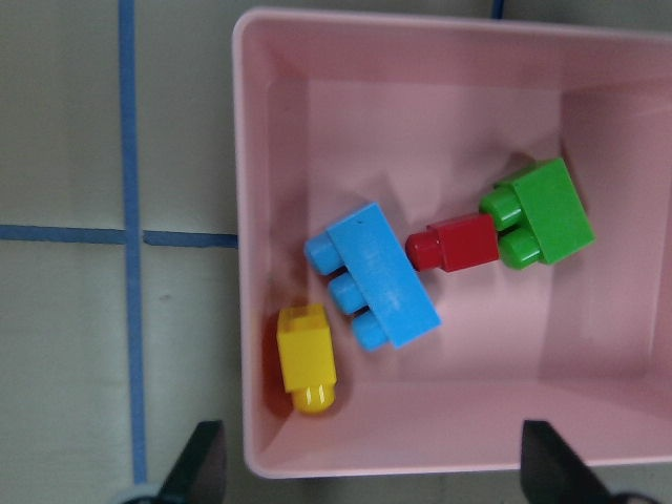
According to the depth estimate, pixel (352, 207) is 34 cm from the camera.
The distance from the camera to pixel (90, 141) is 32 cm.
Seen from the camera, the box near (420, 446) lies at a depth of 29 cm.
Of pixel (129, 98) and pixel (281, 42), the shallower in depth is pixel (281, 42).
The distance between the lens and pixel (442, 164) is 34 cm.
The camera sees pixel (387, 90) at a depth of 33 cm.
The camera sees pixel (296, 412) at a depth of 32 cm.
